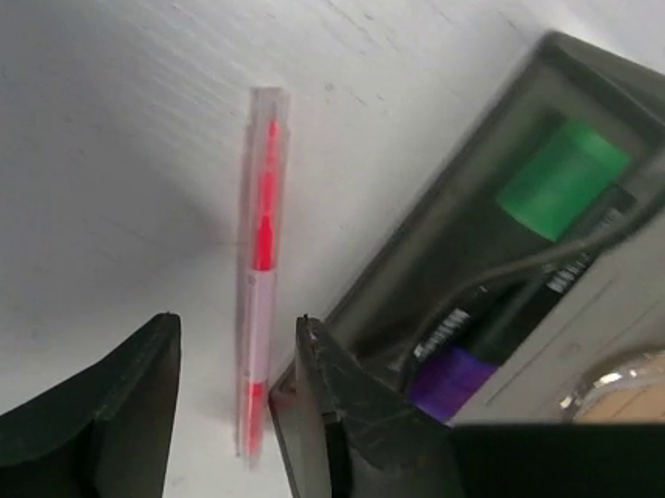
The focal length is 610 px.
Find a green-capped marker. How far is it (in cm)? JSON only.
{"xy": [564, 176], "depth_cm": 17.9}
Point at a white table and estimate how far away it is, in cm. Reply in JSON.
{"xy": [7, 193], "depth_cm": 15.9}
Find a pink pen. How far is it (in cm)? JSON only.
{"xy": [262, 257], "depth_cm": 18.6}
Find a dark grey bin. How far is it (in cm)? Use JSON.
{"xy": [441, 209], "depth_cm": 19.2}
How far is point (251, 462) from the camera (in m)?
0.25
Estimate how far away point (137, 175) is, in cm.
16.4
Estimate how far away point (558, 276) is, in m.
0.20
